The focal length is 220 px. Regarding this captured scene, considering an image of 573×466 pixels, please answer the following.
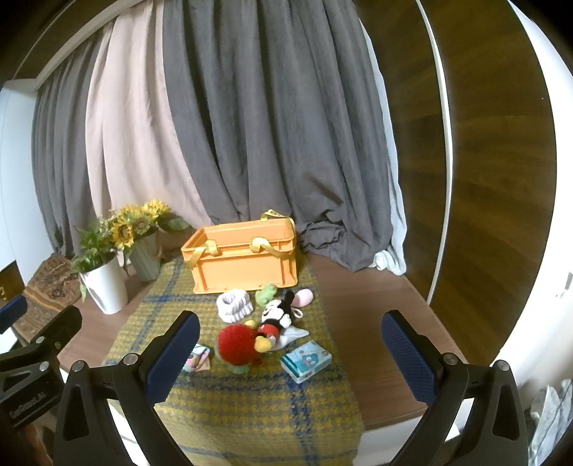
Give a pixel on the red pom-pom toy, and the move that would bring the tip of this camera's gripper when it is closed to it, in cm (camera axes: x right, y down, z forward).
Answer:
(238, 342), offset (-8.7, 12.1, 19.9)

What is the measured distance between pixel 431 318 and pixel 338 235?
40.9 cm

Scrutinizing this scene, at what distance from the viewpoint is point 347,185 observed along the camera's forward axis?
1.997 ft

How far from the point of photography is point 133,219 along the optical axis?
0.535 meters

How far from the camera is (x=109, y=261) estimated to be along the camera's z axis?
45.5 cm

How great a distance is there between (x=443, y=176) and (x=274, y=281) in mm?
475

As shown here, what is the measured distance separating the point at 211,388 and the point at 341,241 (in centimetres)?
57.5

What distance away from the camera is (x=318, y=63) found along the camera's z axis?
461 millimetres

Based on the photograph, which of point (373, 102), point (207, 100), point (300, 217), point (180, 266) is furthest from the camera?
point (300, 217)

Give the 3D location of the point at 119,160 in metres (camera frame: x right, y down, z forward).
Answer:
(-0.637, -0.316, 0.589)

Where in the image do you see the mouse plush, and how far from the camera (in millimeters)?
[274,317], 404 millimeters

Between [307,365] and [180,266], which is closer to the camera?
[307,365]

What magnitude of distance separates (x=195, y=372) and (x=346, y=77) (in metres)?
0.753

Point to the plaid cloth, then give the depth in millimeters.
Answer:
(251, 412), 259 millimeters

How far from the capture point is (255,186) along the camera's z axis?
0.675 m

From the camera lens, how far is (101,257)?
454mm

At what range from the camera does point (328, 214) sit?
0.735 meters

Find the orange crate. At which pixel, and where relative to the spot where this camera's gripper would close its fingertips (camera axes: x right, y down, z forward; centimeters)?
(243, 261), offset (-11.8, 0.3, 40.7)

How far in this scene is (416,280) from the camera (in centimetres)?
51.2

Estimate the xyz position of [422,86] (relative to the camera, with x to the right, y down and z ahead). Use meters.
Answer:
(0.293, -0.355, 0.330)

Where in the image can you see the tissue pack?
(306, 360)

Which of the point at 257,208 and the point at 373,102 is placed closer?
the point at 373,102
